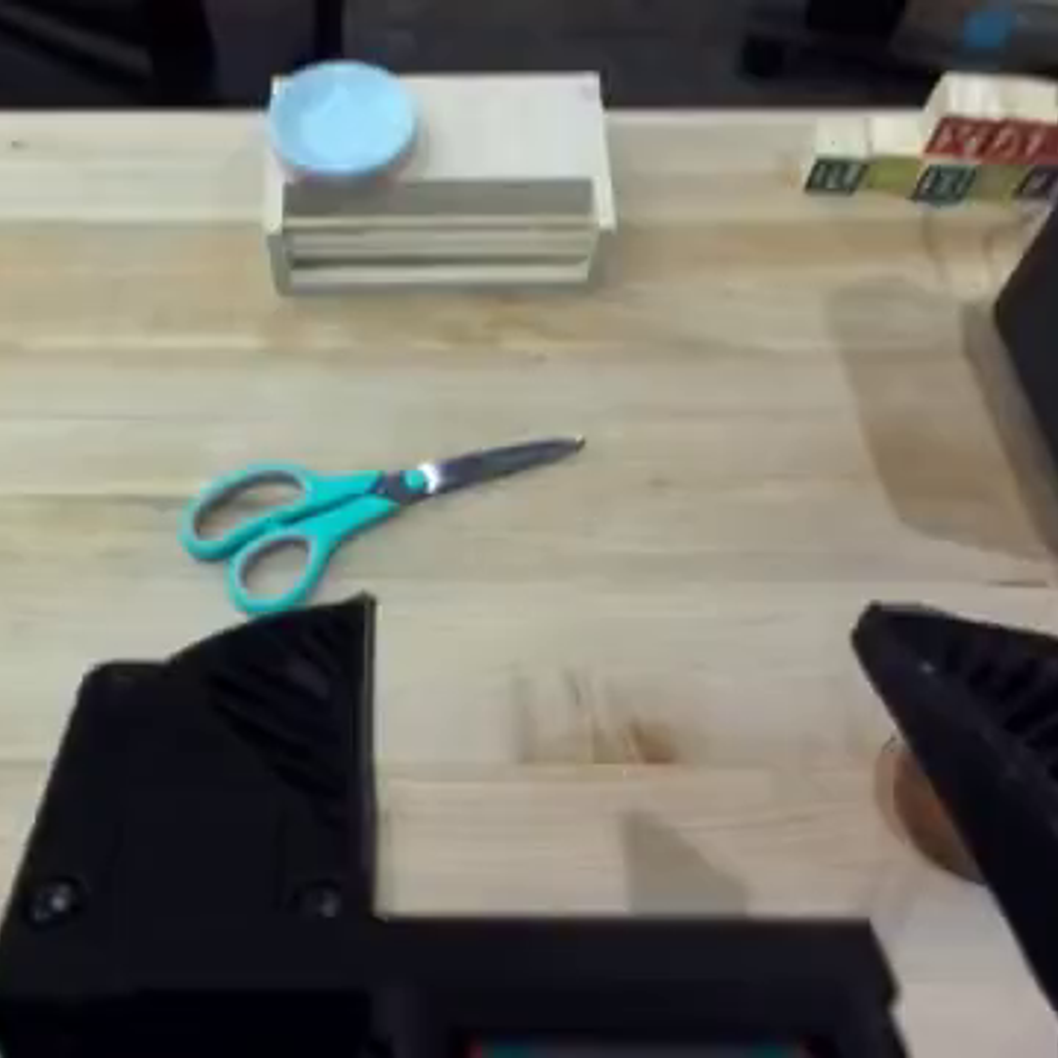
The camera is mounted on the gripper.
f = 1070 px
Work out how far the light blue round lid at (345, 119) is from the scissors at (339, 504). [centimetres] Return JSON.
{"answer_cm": 20.9}
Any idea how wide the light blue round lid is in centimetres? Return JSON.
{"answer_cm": 7.8}
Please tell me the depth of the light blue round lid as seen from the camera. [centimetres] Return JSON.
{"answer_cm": 57.0}
